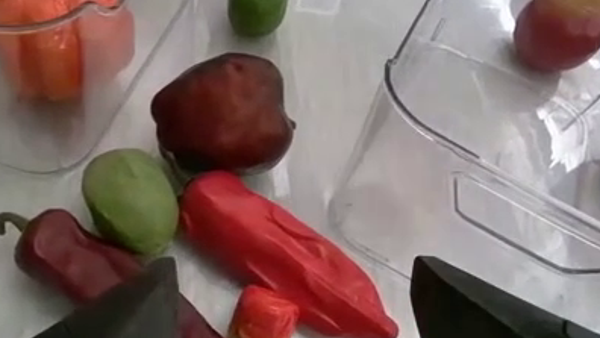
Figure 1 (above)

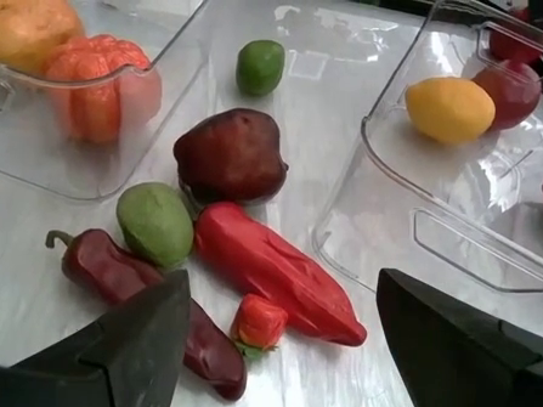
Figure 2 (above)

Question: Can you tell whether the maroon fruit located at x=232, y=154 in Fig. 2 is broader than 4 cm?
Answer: Yep.

